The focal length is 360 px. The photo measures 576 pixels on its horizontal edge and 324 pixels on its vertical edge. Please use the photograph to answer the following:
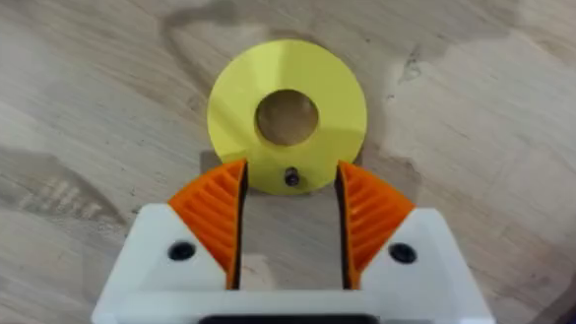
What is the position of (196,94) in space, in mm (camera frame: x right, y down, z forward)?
(-54, -40, 211)

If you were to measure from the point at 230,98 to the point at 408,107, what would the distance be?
0.104m

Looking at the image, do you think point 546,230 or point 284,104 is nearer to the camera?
point 284,104

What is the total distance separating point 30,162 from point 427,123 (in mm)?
248

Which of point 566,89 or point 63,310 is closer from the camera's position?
point 566,89

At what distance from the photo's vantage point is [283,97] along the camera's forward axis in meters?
0.209

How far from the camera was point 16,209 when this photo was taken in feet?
0.773

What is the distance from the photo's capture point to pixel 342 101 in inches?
7.75

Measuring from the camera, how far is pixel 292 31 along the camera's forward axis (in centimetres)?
20.0

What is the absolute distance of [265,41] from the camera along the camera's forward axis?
0.202m

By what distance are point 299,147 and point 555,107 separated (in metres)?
0.153

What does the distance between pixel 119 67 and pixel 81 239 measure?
0.122 metres

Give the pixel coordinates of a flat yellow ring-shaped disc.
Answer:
(286, 115)

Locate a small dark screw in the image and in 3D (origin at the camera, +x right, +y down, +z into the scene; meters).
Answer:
(292, 177), at (0.003, 0.009, 0.209)

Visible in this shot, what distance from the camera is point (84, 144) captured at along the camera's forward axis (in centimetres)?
22.1

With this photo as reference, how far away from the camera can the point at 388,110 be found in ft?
0.704

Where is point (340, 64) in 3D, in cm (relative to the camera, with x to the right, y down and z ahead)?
(2.8, -5.2, 19.0)

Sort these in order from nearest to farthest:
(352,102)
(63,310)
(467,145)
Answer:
(352,102), (467,145), (63,310)

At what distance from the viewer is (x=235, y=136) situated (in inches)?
8.01
